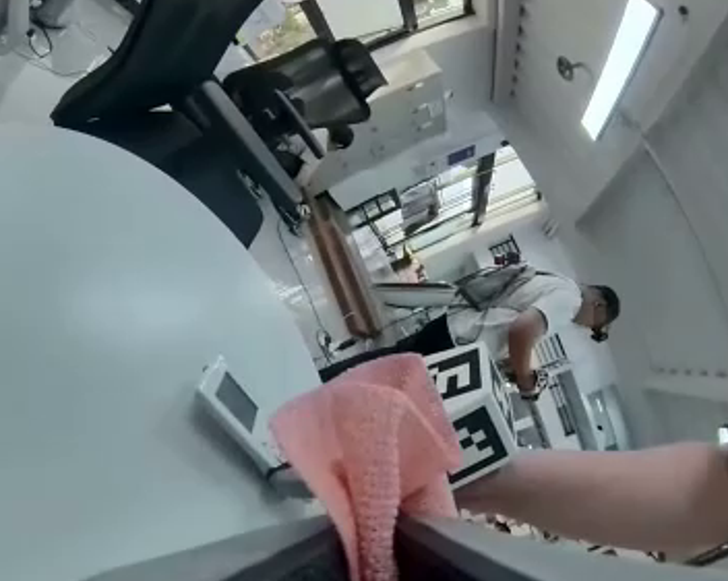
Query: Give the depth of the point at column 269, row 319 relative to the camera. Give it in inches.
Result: 15.3 in
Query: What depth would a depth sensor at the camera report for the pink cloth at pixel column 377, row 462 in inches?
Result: 3.4 in
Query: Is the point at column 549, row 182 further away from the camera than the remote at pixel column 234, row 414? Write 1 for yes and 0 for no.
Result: 1
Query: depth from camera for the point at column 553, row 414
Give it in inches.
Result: 103.9 in
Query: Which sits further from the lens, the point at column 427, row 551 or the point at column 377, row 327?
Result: the point at column 377, row 327
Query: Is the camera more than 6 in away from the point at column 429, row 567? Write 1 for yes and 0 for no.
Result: 0
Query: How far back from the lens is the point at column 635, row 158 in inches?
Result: 78.9 in
